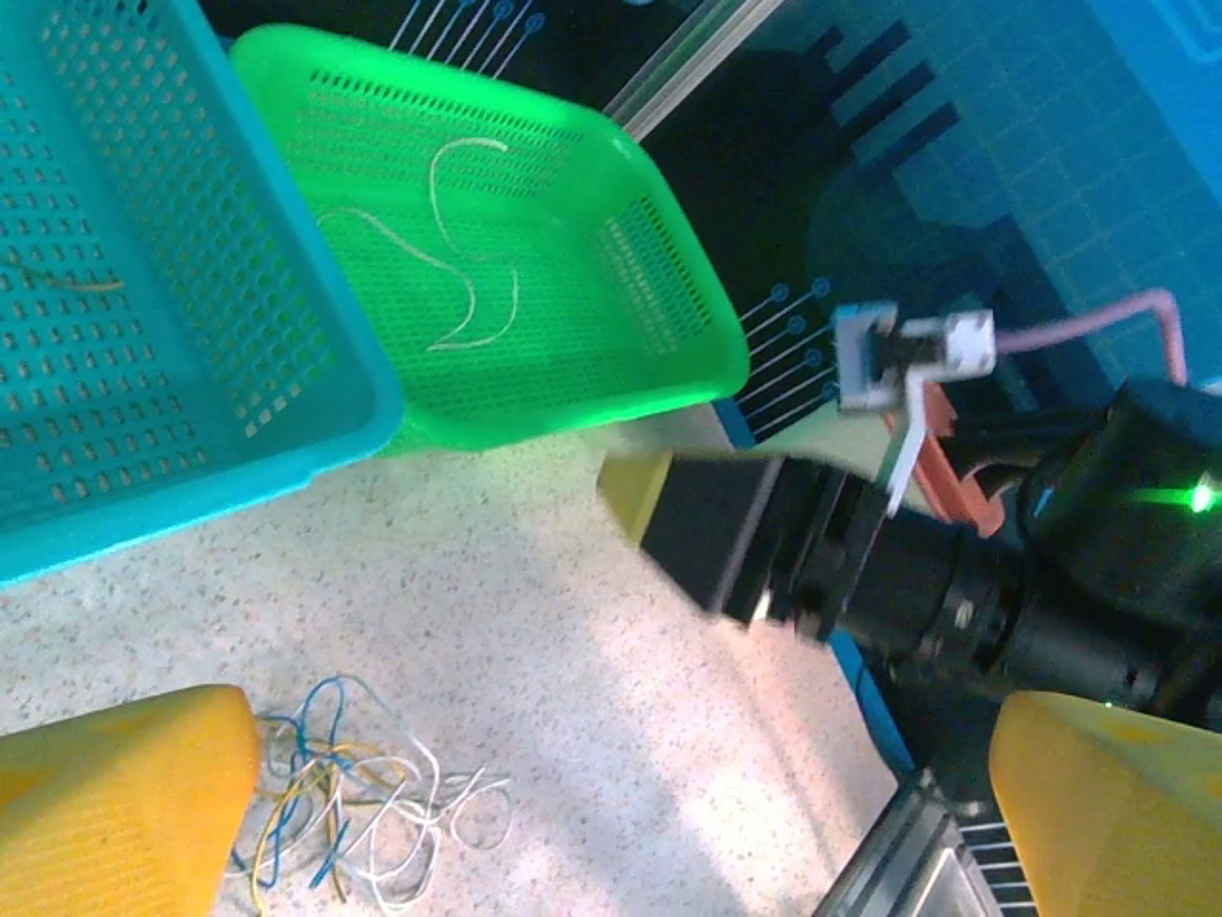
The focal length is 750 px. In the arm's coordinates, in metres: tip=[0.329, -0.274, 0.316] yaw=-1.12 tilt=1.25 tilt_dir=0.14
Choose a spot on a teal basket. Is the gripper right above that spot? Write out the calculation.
Teal basket: at (193, 363)
Going straight down, the gripper lands at: (70, 910)
Gap right in the image: about -0.045 m (measured parallel to the ground, though from here the point appears right of the landing spot)
Gap up in the image: about 0.236 m
Image right, in the arm's axes = (cos(yaw), sin(yaw)) = (cos(-1.12), sin(-1.12)) = (0.436, -0.900)
Image up, in the arm's axes = (-sin(yaw), cos(yaw)) = (0.900, 0.436)
Move = gap right * image right + gap up * image up = -0.045 * (0.436, -0.900) + 0.236 * (0.900, 0.436) = (0.193, 0.143) m
Target = tip + move = (0.329, -0.274) + (0.193, 0.143) = (0.522, -0.131) m
Distance to move = sqrt(0.193^2 + 0.143^2) = 0.240 m
Lined up (within 0.02 m)? 0.240 >= 0.02, so no
